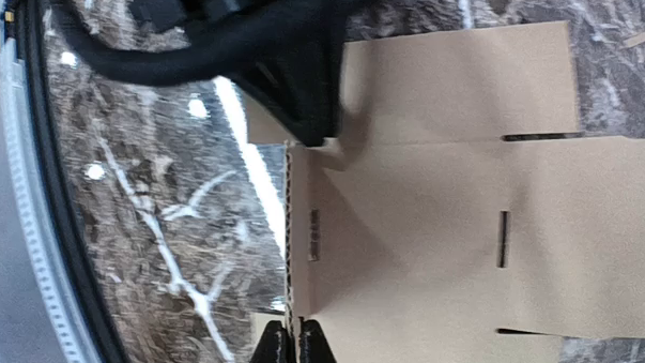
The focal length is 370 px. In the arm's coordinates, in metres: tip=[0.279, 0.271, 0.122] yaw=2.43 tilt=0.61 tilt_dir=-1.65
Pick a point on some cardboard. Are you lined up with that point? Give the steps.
Cardboard: at (439, 236)
Going straight down, the gripper lands at: (370, 248)
Gap right in the picture ≈ 0.038 m
Gap up in the picture ≈ 0.008 m
Picture right, in the arm's axes = (cos(yaw), sin(yaw)) = (cos(2.43), sin(2.43)) = (-0.757, 0.653)
Picture up, in the arm's axes = (-sin(yaw), cos(yaw)) = (-0.653, -0.757)
Move = gap right × picture right + gap up × picture up = 0.038 × (-0.757, 0.653) + 0.008 × (-0.653, -0.757) = (-0.034, 0.019) m
Goal = tip + move = (0.279, 0.271) + (-0.034, 0.019) = (0.245, 0.290) m
Distance to move = √((-0.034)² + 0.019²) = 0.039 m
Lined up (within 0.02 m)? 0.039 ≥ 0.02, so no
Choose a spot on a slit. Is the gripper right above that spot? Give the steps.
Slit: at (503, 246)
Going straight down, the gripper lands at: (370, 248)
Gap right in the picture ≈ 0.073 m
Gap up in the picture ≈ 0.002 m
Picture right, in the arm's axes = (cos(yaw), sin(yaw)) = (cos(2.43), sin(2.43)) = (-0.757, 0.653)
Picture up, in the arm's axes = (-sin(yaw), cos(yaw)) = (-0.653, -0.757)
Move = gap right × picture right + gap up × picture up = 0.073 × (-0.757, 0.653) + 0.002 × (-0.653, -0.757) = (-0.057, 0.046) m
Goal = tip + move = (0.279, 0.271) + (-0.057, 0.046) = (0.222, 0.317) m
Distance to move = √((-0.057)² + 0.046²) = 0.073 m
Lined up (within 0.02 m)? 0.073 ≥ 0.02, so no
